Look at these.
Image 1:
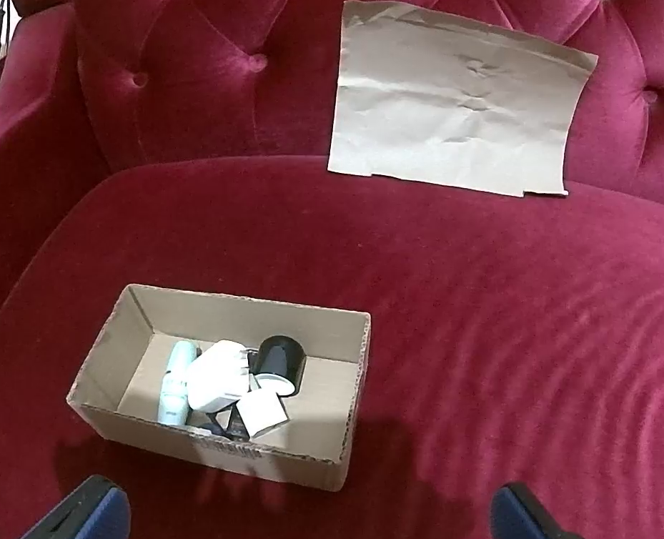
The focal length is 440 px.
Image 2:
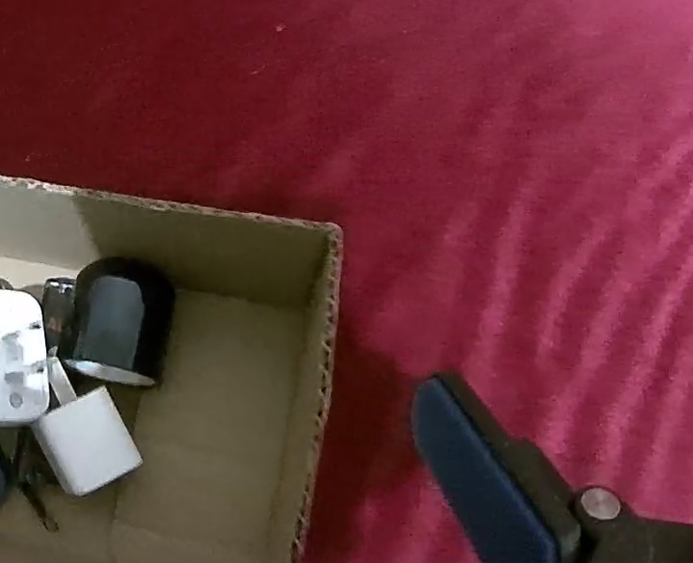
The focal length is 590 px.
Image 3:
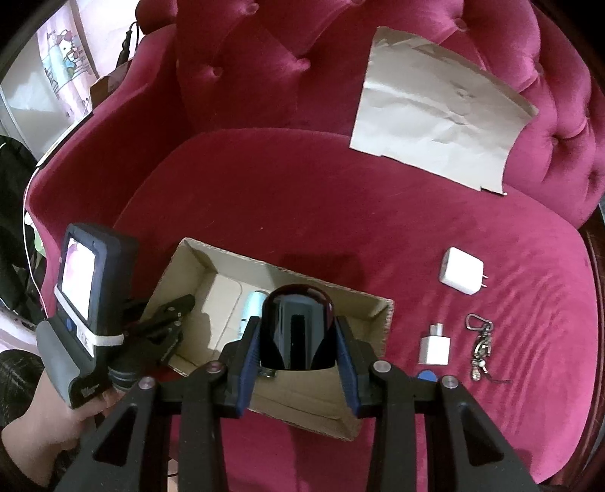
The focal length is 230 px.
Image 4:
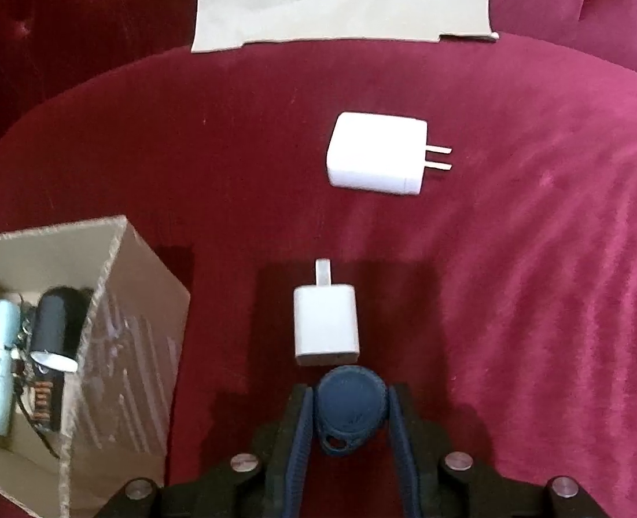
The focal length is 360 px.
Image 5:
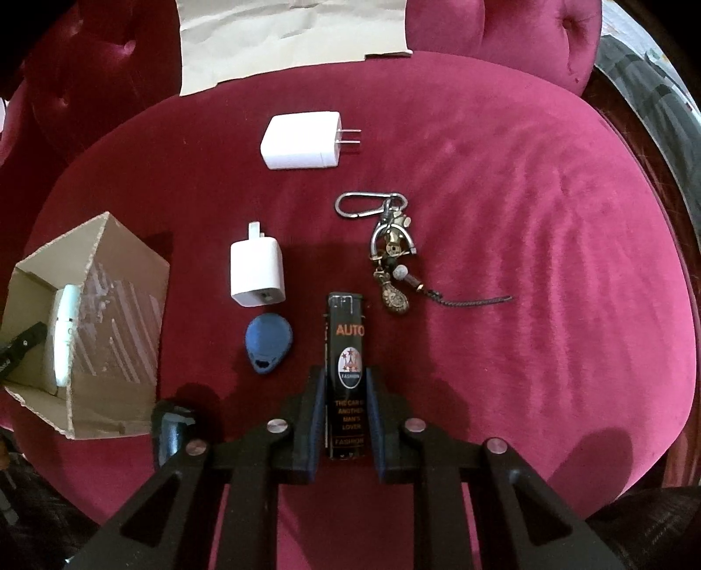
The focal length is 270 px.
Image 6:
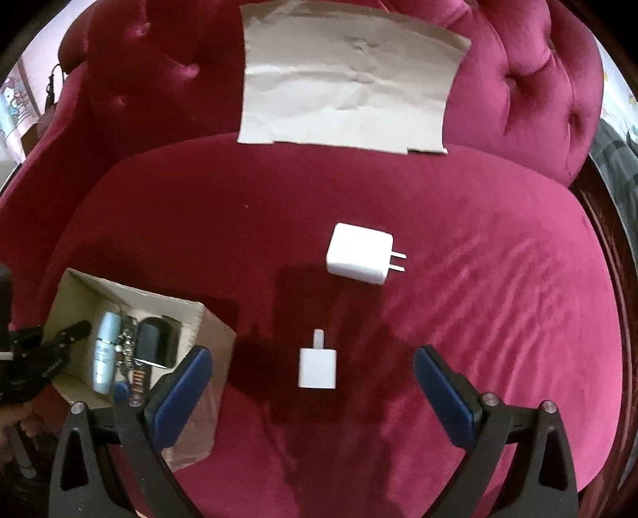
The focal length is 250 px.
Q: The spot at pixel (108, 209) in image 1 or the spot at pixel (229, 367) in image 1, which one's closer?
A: The spot at pixel (229, 367) in image 1
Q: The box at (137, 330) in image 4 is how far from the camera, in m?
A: Approximately 0.130 m
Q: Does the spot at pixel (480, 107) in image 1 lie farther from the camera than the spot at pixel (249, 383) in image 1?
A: Yes
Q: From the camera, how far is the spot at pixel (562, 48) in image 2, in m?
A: Approximately 0.301 m
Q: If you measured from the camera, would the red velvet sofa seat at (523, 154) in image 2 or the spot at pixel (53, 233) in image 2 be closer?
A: The spot at pixel (53, 233) in image 2
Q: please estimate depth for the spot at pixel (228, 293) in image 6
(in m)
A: Approximately 0.220 m
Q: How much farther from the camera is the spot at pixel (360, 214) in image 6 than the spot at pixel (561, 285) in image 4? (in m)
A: 0.089 m
